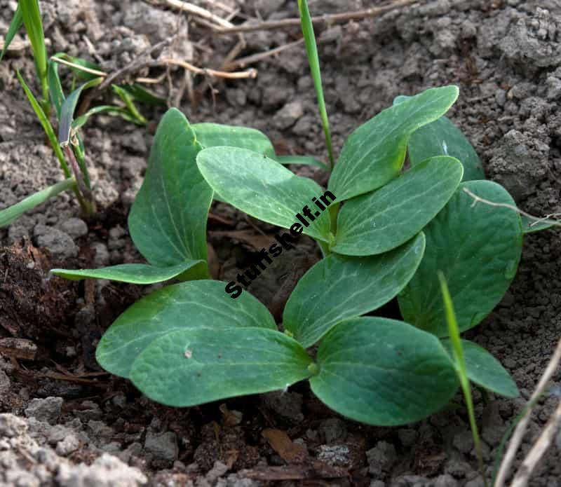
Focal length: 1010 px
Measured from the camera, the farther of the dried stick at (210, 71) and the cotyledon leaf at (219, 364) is the dried stick.
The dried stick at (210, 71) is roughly 0.1 inches across.
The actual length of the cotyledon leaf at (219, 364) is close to 1.9 inches.
